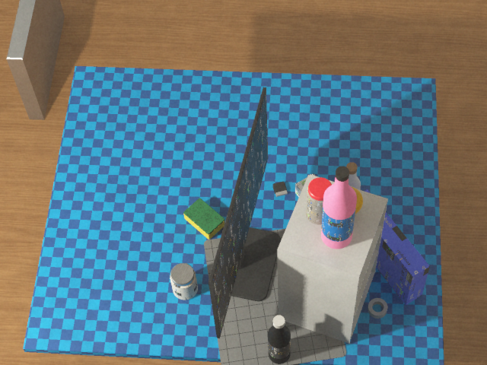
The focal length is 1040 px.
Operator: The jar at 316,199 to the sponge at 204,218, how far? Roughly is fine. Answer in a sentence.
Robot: They're about 2 feet apart.
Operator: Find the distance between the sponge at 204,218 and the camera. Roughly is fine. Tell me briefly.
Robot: Looks like 10 feet.
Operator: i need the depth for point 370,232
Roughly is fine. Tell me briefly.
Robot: 8 feet or so.
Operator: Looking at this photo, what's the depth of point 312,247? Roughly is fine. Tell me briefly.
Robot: Roughly 8 feet.
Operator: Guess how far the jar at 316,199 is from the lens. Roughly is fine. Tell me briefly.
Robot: Around 8 feet.
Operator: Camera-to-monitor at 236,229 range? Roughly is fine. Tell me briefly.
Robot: Around 9 feet.
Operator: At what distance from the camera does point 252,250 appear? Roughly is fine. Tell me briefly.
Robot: 10 feet from the camera.
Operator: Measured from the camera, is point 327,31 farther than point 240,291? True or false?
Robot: true
